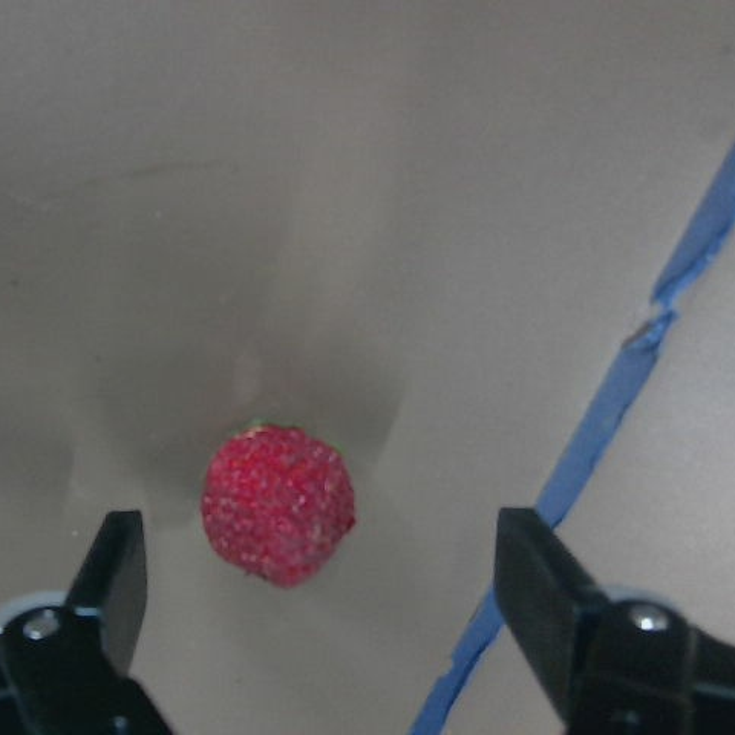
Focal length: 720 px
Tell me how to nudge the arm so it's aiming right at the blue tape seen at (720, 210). right 0.079 meters and up 0.071 meters
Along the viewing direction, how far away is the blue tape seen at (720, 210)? 0.143 meters
